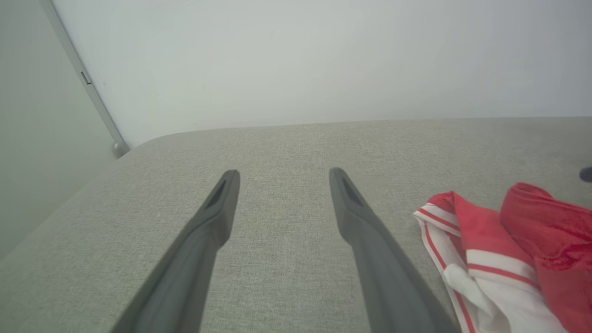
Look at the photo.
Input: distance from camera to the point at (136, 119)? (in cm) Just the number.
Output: 70.9
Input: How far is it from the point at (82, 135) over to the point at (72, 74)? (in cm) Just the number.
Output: 17.1
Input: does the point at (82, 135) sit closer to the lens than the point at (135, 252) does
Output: no
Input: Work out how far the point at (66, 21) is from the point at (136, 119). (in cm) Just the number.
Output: 30.3
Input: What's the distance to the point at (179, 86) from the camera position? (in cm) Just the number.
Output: 63.5
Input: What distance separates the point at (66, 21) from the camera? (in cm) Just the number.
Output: 55.8
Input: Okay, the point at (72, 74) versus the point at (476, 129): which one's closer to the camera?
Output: point at (476, 129)
